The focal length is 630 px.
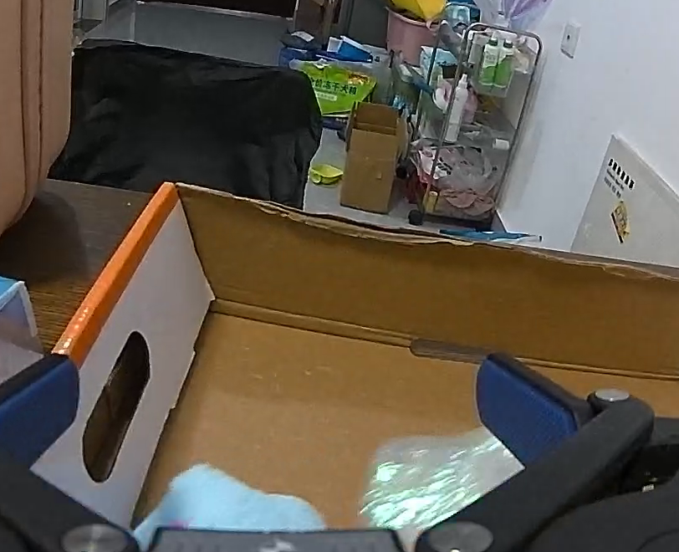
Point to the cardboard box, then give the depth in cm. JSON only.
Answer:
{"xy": [451, 271], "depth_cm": 30.3}

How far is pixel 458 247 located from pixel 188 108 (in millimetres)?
848

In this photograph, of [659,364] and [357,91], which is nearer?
[659,364]

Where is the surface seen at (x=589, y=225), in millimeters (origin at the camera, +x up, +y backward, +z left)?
(105, -1366, -582)

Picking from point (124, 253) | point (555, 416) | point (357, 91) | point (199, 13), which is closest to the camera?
point (555, 416)

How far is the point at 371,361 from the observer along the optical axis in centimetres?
31.2

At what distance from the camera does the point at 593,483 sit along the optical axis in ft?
0.26

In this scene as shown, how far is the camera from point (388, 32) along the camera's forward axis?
251.2 cm

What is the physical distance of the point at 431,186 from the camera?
198.2cm

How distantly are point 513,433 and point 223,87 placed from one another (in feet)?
3.23

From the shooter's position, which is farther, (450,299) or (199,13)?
(199,13)

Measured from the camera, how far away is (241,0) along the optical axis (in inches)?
163.76

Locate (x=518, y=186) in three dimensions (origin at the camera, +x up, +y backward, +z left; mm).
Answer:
(268, -1871, -556)

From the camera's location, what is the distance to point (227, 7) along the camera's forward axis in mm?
4173

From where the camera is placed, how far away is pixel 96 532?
6.3 cm

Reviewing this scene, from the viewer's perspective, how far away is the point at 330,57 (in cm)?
255.9

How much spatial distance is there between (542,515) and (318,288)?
24.4 centimetres

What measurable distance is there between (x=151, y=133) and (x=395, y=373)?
0.88m
